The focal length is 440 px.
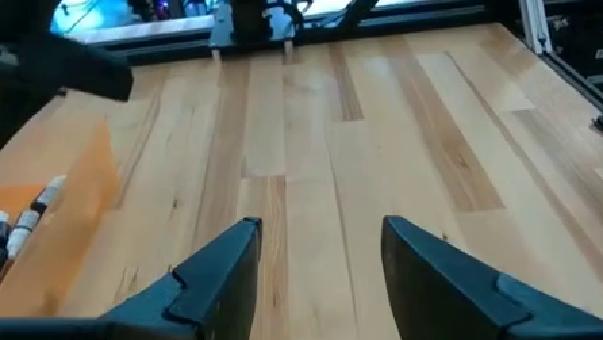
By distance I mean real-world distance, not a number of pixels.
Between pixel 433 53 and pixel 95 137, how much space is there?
43.0 centimetres

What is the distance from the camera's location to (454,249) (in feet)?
0.281

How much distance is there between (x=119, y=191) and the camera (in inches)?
16.51

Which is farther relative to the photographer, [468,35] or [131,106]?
[468,35]

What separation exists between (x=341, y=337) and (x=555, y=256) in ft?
0.539

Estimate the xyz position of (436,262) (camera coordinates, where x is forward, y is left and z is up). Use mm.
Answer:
(79, -24, -16)

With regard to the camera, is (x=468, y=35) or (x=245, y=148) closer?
(x=245, y=148)

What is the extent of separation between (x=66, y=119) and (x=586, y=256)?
562 mm

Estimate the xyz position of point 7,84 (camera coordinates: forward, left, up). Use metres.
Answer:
(0.249, 0.174, 0.050)

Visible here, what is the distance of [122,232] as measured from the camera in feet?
1.231

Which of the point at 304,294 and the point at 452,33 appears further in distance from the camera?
the point at 452,33

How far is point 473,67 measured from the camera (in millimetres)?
546

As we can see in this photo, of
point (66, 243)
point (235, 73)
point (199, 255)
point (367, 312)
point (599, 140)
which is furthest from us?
point (235, 73)

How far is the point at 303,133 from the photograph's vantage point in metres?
0.468

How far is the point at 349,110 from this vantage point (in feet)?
1.627

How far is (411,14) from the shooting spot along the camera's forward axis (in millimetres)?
655

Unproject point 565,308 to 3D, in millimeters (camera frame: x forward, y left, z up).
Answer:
(63, -37, -19)

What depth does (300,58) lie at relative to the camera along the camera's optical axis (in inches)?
24.01

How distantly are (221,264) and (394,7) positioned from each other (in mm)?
667

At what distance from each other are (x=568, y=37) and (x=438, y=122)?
1.144ft

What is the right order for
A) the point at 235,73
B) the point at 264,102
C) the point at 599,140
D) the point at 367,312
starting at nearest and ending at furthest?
1. the point at 367,312
2. the point at 599,140
3. the point at 264,102
4. the point at 235,73

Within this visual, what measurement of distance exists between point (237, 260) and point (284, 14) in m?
0.647

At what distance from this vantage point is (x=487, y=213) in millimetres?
355
